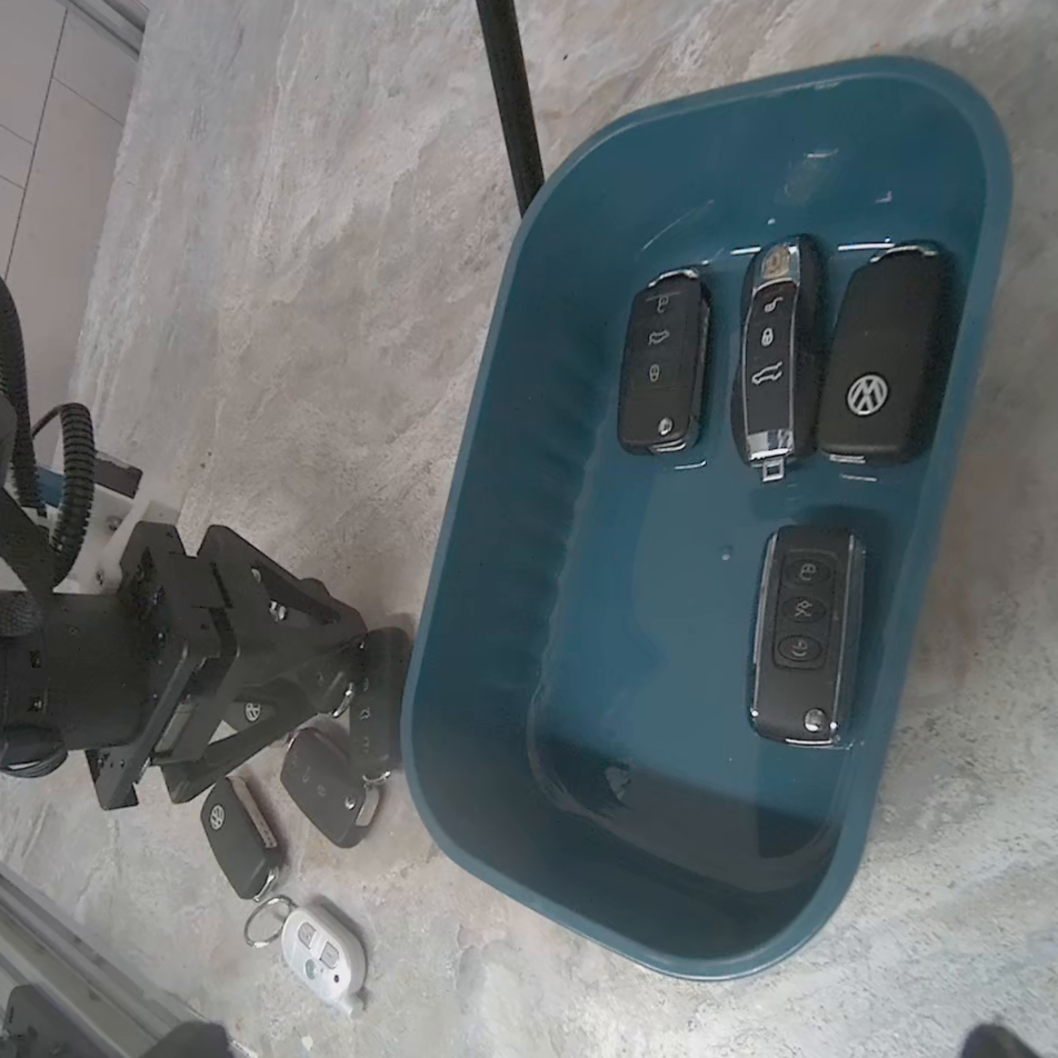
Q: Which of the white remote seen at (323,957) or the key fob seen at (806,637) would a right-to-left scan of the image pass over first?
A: the key fob
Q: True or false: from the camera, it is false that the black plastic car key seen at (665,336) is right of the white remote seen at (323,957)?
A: false
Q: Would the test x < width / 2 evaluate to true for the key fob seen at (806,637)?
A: no
